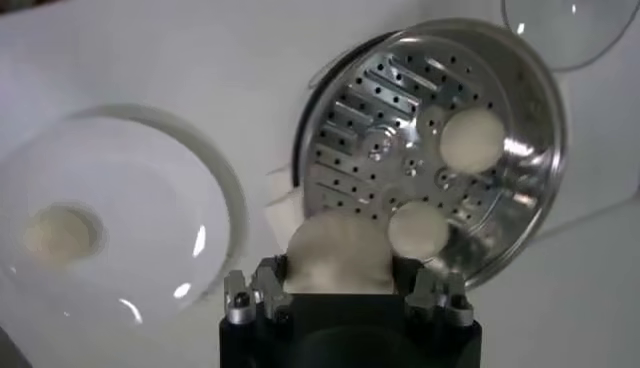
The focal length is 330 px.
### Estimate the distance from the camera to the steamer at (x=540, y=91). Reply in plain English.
From the look of it, the steamer at (x=540, y=91) is 34.1 centimetres from the camera.

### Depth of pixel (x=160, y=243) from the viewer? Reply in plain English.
The camera sees pixel (x=160, y=243) at a depth of 50.9 centimetres.

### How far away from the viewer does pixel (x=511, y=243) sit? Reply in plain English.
Along the camera's viewing axis, pixel (x=511, y=243) is 37.8 centimetres out.

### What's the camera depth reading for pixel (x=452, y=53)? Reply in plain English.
Pixel (x=452, y=53) appears at a camera distance of 37.1 centimetres.

